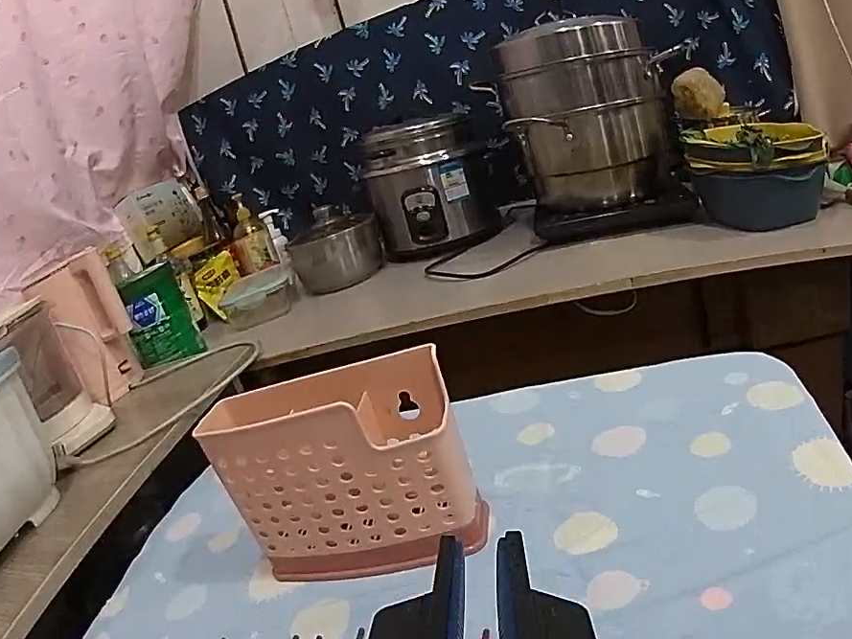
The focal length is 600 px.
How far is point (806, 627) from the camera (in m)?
0.29
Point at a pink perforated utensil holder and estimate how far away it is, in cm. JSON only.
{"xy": [334, 480], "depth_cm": 40.5}
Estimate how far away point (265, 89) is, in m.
1.20
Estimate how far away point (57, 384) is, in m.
0.71
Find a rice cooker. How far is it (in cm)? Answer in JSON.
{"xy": [426, 197], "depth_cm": 103.1}
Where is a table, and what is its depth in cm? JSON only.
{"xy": [718, 533], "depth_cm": 37.6}
